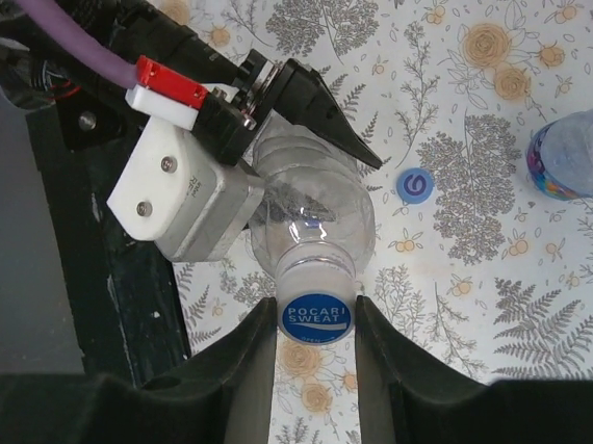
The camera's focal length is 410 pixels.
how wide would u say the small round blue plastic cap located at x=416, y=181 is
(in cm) 3.2 cm
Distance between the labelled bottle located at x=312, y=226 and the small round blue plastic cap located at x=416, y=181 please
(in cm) 22.1 cm
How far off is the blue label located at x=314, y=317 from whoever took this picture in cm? 14.2 cm
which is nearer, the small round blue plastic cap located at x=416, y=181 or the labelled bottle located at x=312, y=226 the labelled bottle
